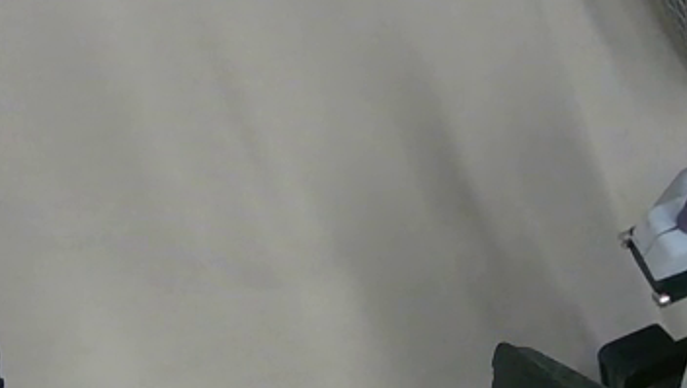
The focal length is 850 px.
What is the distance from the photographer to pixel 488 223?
384 mm

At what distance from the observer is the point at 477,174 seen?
0.38 m

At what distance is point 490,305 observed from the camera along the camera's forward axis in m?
0.38

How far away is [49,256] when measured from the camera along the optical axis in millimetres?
354

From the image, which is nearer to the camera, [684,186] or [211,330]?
[684,186]

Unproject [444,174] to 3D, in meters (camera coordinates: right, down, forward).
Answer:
(0.043, -0.008, 0.382)

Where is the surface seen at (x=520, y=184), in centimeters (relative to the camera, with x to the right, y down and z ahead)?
(7.7, -0.4, 38.7)

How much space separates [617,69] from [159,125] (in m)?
0.21

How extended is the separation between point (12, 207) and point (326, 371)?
15.5 centimetres

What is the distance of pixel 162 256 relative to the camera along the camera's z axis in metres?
0.36

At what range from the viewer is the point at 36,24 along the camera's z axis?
0.36 meters

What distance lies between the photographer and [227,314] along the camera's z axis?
0.36 m

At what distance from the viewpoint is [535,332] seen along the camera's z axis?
385 millimetres

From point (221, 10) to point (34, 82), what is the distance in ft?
0.29

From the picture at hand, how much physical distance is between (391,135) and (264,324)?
0.329 ft

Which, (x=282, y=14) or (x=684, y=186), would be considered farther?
(x=282, y=14)

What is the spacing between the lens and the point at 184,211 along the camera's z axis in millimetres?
364

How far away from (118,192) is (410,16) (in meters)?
0.15

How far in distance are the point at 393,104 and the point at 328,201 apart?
0.05 meters

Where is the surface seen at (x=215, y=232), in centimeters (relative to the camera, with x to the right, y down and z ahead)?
(-5.7, 1.7, 36.5)
